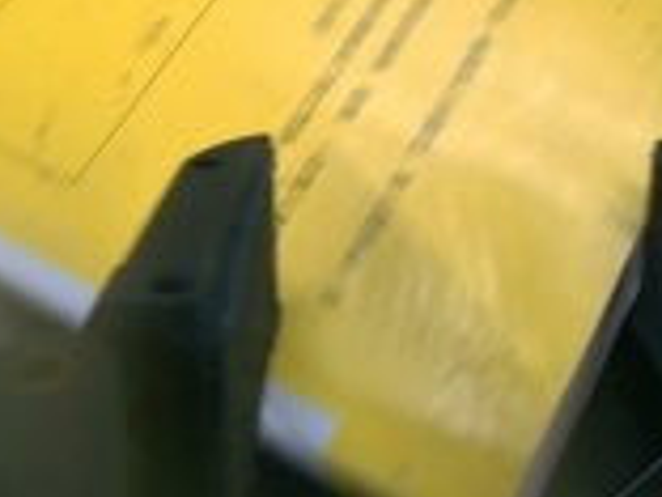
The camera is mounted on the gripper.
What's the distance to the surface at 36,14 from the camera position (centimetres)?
13.6 centimetres

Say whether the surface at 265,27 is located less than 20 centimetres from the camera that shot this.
Yes

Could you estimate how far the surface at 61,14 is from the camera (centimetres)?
13.4 centimetres

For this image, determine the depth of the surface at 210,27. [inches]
4.9 inches

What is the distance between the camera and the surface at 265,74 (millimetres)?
116 millimetres

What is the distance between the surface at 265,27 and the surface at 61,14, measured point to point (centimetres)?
3.4 centimetres

